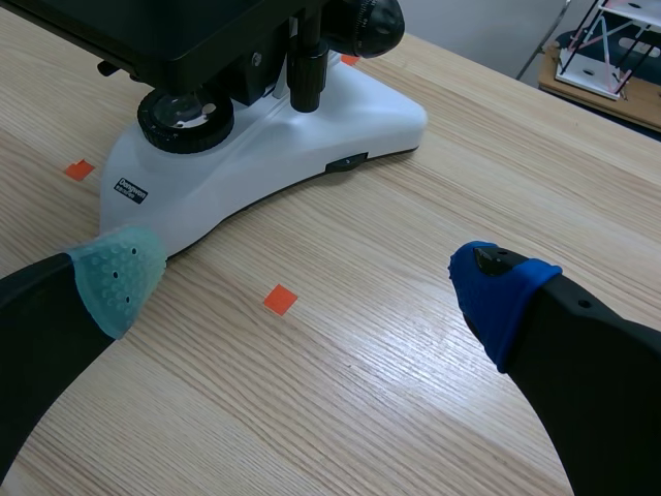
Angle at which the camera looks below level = 58 degrees
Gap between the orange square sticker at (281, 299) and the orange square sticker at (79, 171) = 197mm
